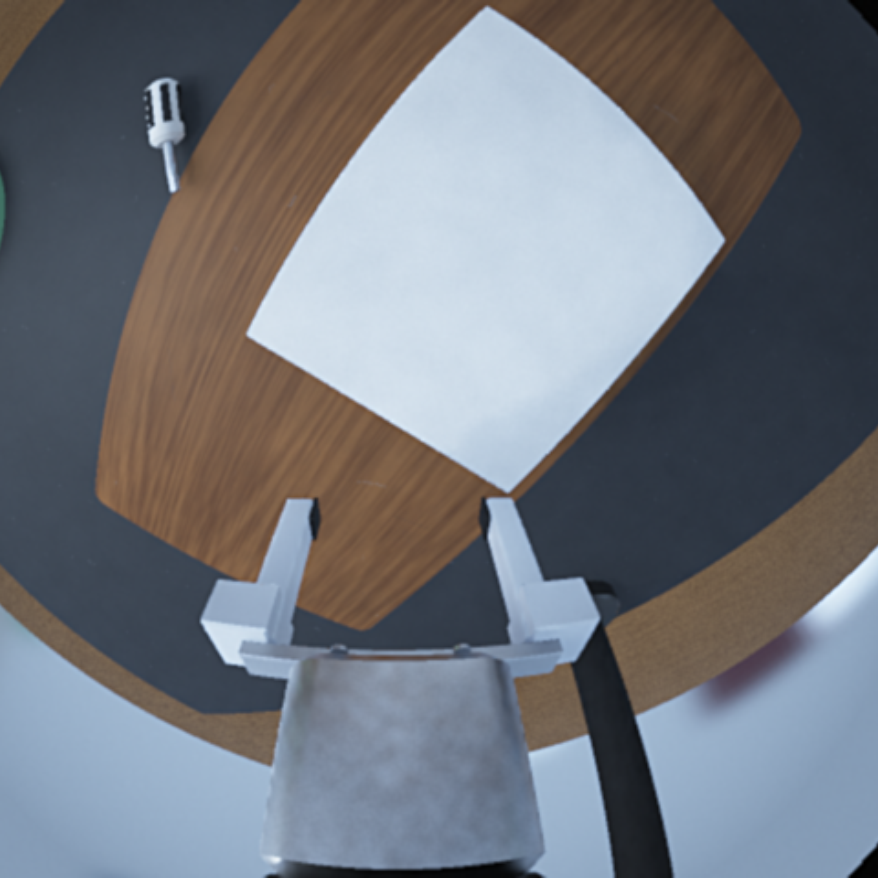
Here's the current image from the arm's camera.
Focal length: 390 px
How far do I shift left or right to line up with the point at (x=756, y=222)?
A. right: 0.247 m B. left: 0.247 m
A. right: 0.247 m
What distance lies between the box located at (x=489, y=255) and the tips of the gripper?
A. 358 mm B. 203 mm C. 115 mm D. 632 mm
C. 115 mm
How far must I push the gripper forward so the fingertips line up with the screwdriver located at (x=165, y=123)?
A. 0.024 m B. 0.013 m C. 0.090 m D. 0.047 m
D. 0.047 m
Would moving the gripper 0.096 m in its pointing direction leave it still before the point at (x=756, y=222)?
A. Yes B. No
B. No
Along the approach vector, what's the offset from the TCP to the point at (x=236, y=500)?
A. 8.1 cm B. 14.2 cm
A. 8.1 cm
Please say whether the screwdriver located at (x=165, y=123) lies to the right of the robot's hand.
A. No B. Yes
A. No
